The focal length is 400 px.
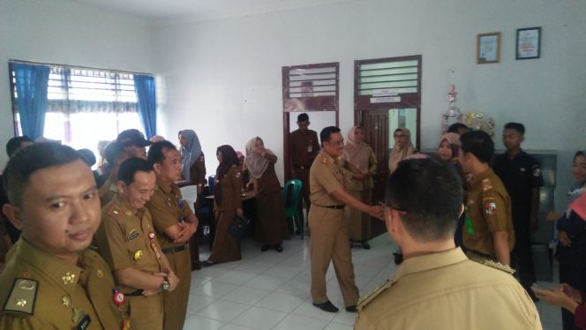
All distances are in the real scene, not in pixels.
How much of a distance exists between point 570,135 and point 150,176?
4.87 meters

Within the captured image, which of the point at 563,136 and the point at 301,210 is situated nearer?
the point at 563,136

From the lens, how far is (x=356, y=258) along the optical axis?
191 inches

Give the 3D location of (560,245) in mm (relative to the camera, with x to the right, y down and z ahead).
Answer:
(1658, 500, 2447)

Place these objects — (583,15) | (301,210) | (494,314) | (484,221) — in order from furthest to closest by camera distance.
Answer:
(301,210) → (583,15) → (484,221) → (494,314)

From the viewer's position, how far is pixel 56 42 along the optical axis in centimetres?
591

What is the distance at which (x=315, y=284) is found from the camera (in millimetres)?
3516

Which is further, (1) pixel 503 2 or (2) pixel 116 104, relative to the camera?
(2) pixel 116 104

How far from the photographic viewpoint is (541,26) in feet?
15.4

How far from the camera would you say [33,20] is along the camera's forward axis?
5.61 meters

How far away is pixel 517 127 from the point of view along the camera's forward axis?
3639 mm

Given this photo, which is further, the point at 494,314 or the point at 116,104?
the point at 116,104

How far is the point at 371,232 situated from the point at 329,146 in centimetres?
257

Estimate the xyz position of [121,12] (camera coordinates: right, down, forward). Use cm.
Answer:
(-300, -266, 691)

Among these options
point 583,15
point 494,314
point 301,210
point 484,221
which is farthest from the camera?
point 301,210

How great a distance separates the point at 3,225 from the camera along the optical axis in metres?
2.23

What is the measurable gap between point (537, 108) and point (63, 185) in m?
5.27

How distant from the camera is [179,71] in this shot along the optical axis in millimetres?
7484

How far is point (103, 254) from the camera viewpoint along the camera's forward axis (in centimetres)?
183

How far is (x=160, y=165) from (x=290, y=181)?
3392mm

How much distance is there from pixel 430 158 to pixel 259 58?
19.5 feet

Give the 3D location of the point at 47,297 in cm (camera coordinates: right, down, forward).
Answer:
(-65, 35, 104)

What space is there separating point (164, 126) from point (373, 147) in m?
4.20
